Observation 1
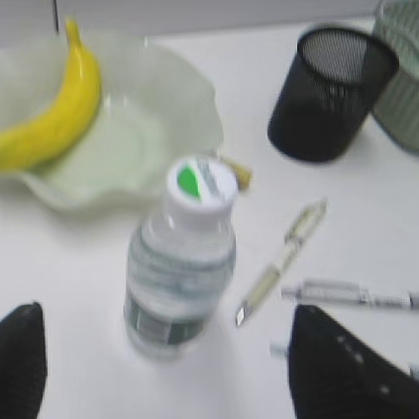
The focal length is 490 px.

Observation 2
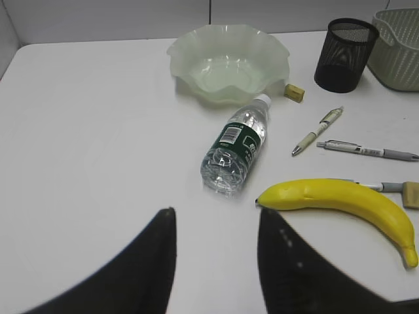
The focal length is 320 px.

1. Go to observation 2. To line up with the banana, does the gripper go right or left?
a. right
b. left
a
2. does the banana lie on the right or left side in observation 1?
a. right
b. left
b
